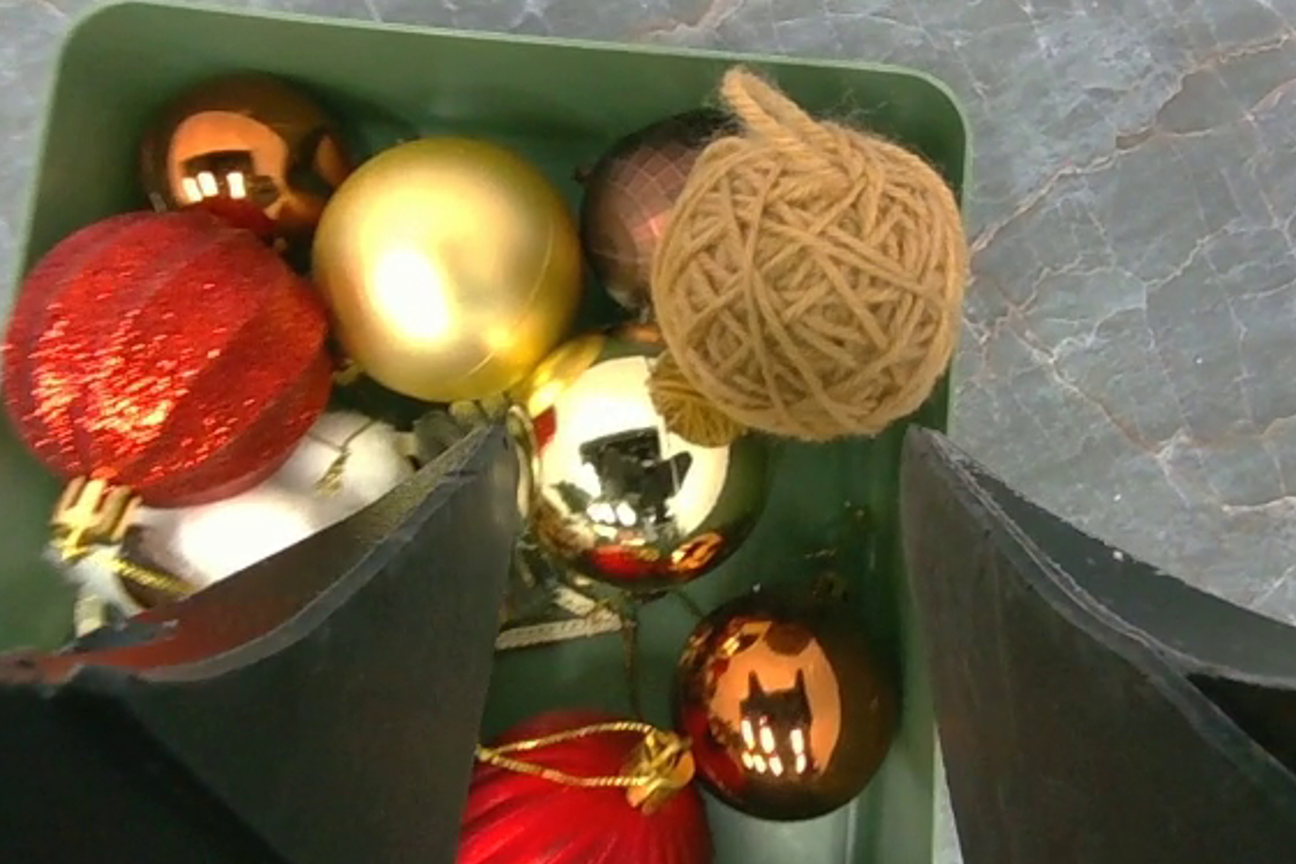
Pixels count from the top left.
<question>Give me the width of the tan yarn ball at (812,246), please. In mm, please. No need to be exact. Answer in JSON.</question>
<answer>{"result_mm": 55}</answer>
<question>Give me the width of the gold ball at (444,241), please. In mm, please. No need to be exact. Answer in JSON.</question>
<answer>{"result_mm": 52}</answer>
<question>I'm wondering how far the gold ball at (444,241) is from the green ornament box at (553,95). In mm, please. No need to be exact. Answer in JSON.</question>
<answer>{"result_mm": 46}</answer>
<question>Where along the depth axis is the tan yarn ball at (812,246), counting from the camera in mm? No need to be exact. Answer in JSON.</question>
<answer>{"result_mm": 163}</answer>
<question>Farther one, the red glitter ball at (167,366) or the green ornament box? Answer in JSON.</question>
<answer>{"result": "green ornament box"}</answer>
